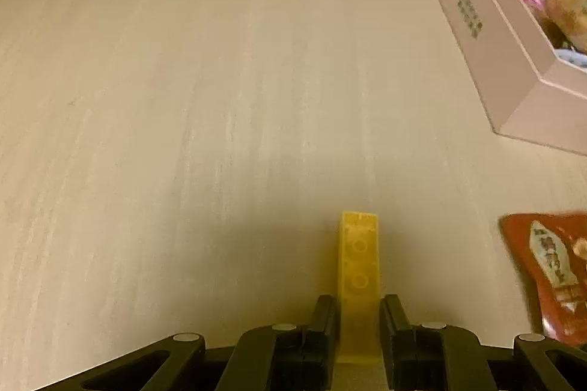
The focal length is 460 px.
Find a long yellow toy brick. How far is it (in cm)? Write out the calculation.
Position in the image: (358, 294)
Edge pixels: (338, 287), (379, 287)
Apparent span = 379 - 338 = 41 px
Real span ≈ 1.5 cm
Distance from the camera = focal length * real span / apparent span = 460 * 1.5 / 41 = 16.8 cm
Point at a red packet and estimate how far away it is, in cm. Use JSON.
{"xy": [581, 307], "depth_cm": 21.0}
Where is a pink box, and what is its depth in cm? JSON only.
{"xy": [535, 95], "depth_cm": 25.4}
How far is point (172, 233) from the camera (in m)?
0.169
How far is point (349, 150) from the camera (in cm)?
22.8
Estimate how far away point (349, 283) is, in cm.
16.4
